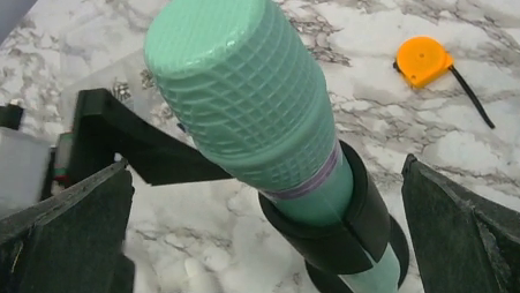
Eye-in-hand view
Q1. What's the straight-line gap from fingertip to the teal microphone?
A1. The gap is 2.0 in.

